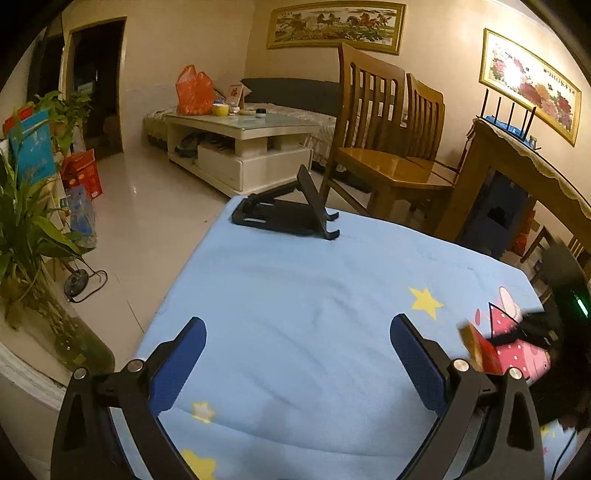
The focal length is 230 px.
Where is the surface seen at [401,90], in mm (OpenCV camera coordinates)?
(539, -853, 849)

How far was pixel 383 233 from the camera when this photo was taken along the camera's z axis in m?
0.335

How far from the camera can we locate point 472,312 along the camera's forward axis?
22.6cm

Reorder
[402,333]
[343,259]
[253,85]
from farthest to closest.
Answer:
[253,85] > [343,259] > [402,333]

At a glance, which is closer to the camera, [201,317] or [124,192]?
[201,317]

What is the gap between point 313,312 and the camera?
21.0cm

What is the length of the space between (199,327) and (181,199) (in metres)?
1.355

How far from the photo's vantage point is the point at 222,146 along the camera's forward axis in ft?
3.950

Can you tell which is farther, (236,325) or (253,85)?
(253,85)

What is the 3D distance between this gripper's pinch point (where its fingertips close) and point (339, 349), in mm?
79

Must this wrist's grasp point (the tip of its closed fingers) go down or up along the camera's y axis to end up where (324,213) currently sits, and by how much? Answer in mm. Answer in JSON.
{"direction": "up", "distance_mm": 94}

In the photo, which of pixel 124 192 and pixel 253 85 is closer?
pixel 124 192

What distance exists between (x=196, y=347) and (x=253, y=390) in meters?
0.078

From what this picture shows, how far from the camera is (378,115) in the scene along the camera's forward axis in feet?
2.954

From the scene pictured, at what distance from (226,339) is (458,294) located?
11.41 inches

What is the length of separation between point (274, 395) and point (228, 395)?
35 mm

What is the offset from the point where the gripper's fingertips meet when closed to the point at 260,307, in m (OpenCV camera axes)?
(-0.034, 0.014, 0.077)

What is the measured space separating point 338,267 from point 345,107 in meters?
0.854

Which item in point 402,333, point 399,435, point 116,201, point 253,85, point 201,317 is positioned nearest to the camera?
point 402,333

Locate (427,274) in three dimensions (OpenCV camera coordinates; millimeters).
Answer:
(179, 26, 274)

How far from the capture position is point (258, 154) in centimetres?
114.5

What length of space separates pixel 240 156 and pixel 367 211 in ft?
2.373

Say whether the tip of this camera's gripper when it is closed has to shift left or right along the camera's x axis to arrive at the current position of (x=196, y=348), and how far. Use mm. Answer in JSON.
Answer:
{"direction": "left", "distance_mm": 48}

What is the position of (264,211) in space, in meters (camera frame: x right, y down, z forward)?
(-0.046, -0.062, 0.316)

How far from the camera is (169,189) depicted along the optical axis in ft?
4.344

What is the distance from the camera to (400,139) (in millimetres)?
1062

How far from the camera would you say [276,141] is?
4.061 ft
